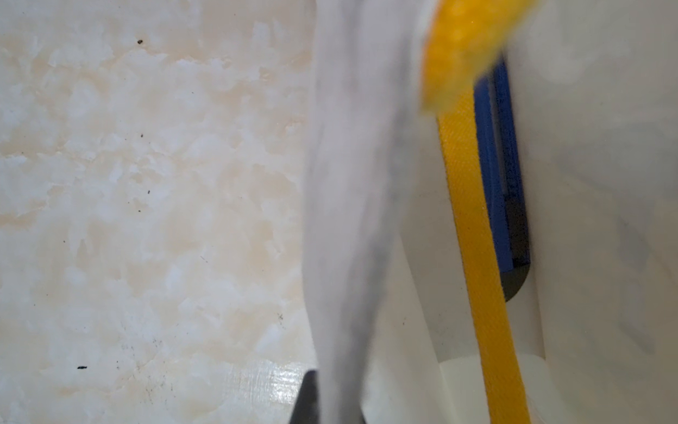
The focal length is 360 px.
1. For this image, is point (42, 154) less than 40 cm away from the camera?
yep
2. For this image, is point (145, 386) less than 66 cm away from the camera?
yep
3. For this image, is point (66, 129) less than 50 cm away from the camera?
yep
4. For this image, is point (356, 419) less than 4 cm away from the camera?
nope
